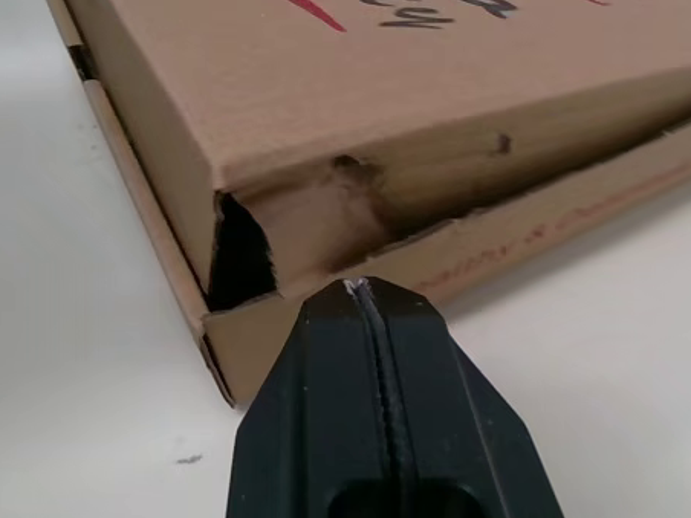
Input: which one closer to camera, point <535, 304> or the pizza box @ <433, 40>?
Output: The pizza box @ <433, 40>
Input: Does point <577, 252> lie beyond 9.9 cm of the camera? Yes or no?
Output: Yes
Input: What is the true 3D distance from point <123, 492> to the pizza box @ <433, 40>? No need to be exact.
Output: Approximately 12 cm
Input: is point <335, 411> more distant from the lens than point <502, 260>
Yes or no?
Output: No
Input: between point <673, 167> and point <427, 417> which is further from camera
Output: Point <673, 167>
